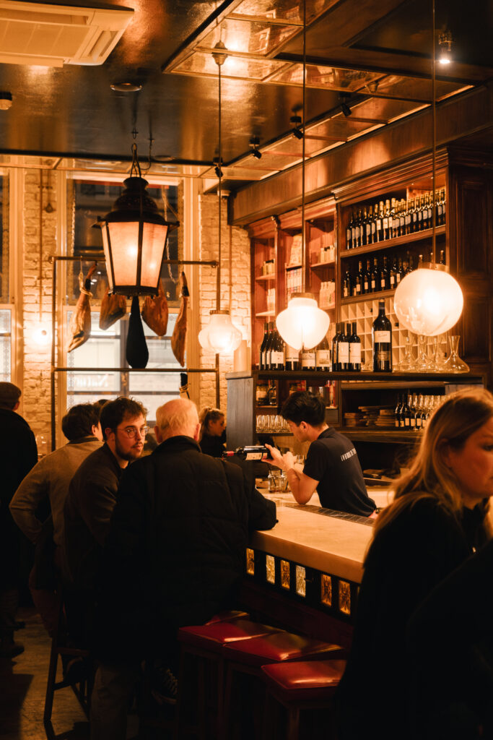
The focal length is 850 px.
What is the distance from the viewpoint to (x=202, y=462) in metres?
3.55

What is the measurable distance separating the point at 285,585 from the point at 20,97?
4.21 metres

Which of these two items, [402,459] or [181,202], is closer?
[402,459]

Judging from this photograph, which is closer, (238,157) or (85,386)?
(238,157)

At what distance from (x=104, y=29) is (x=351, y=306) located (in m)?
4.19

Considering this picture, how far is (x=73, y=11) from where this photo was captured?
432cm

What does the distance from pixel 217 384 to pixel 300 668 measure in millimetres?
5246

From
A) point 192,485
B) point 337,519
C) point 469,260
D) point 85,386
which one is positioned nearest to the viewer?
point 192,485

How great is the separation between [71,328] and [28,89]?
8.68 ft

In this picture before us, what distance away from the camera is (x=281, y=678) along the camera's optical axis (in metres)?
2.61

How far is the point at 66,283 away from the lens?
9875 millimetres

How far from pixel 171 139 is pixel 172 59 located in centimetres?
201

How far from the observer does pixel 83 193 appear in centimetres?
1002

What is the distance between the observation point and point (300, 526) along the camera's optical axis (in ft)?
13.0

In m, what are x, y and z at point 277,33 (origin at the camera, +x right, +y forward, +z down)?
(0.17, 4.63, -1.84)

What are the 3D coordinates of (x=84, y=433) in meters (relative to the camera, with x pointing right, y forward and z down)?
(-0.94, 4.94, 0.37)

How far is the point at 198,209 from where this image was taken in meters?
10.1

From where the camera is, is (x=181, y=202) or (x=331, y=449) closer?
(x=331, y=449)

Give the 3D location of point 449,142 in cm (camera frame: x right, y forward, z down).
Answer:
(156, 652, -175)

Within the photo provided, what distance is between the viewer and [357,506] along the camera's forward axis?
4812 mm

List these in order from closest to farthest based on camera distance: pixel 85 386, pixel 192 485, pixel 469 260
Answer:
pixel 192 485, pixel 469 260, pixel 85 386

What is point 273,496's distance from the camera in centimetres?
531

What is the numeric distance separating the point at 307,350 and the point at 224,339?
3.14 feet
